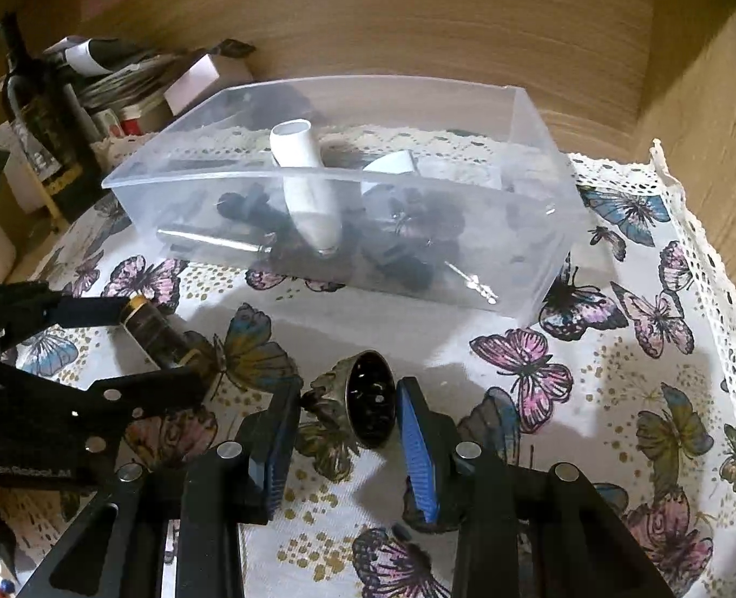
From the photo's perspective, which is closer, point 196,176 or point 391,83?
point 196,176

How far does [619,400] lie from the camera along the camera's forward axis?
0.126 metres

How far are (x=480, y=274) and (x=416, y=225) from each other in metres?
0.038

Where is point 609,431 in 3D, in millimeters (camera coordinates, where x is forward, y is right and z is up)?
(116, 113, -60)

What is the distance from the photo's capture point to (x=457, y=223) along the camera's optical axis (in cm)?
12.5

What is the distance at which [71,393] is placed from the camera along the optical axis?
0.080 metres

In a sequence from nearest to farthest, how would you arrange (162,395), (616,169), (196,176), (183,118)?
(162,395) < (196,176) < (183,118) < (616,169)

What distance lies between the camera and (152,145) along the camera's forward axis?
18.3 centimetres

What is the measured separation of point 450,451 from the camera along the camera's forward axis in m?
0.078

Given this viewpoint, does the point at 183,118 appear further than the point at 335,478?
Yes

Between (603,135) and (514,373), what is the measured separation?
0.314 meters

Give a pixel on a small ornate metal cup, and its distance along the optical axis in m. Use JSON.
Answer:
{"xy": [362, 408], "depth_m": 0.123}

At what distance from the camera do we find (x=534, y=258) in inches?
4.99

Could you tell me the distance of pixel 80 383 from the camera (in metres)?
0.143

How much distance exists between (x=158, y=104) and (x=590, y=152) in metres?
0.476

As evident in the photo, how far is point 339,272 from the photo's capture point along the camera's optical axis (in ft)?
0.569

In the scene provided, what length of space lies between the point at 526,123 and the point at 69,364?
0.335m

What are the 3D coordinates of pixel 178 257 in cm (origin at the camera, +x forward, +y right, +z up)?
(20.4, -13.1, 2.9)
